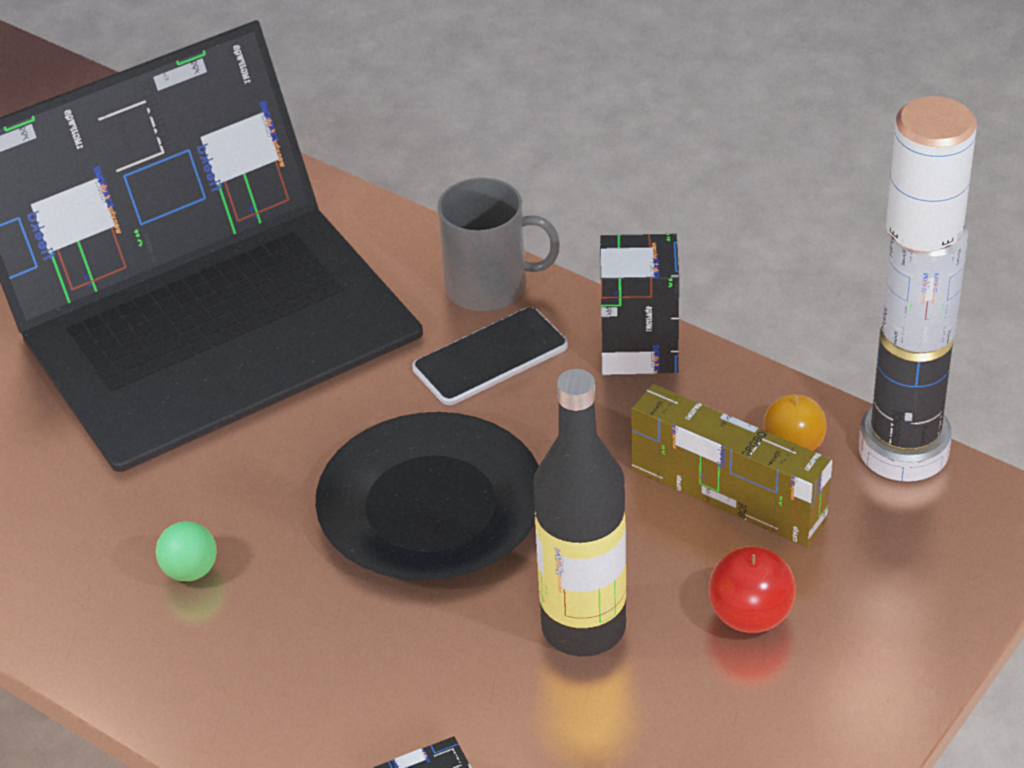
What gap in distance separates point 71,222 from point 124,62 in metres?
1.795

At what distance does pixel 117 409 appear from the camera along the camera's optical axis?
2.225 meters

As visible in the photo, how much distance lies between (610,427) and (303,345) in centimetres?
32.7

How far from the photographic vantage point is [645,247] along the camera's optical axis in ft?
7.184

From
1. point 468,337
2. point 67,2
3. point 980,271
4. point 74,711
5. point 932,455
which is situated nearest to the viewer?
point 74,711

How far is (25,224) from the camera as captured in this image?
228.8cm

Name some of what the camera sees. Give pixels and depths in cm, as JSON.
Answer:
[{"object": "ball", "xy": [186, 551], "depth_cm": 204.0}, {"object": "mug", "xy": [487, 243], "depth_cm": 225.9}]

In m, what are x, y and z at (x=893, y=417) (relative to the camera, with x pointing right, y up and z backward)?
(0.351, -0.031, -2.082)

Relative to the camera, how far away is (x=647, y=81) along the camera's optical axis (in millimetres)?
3935

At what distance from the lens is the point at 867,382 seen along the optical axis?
133.16 inches

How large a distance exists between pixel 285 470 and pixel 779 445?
476 mm

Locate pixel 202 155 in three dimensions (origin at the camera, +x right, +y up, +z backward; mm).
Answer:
(-322, 238, -2359)

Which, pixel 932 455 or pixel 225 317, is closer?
pixel 932 455

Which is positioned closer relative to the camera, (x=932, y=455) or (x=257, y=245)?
(x=932, y=455)

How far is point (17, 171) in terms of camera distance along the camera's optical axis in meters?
2.272

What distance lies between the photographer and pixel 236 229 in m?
2.395

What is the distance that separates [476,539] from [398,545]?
72 millimetres

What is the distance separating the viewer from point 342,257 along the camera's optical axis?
7.787ft
